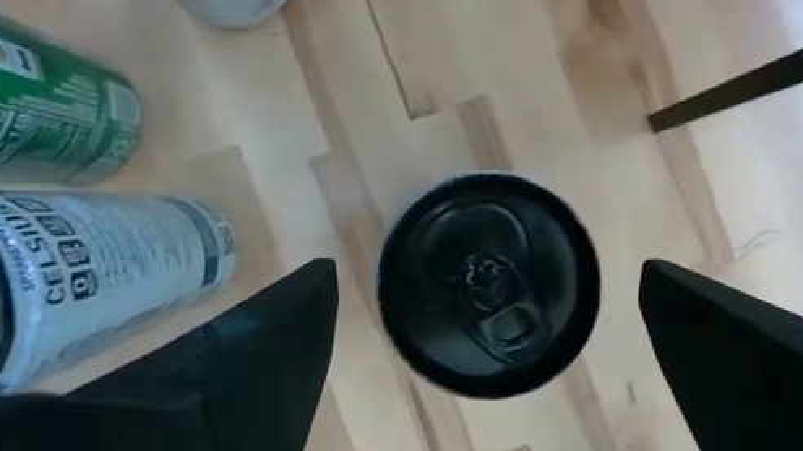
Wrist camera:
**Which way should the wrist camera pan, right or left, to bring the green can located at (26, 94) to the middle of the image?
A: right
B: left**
B: left

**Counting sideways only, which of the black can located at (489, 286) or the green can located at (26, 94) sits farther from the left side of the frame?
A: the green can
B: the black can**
B: the black can

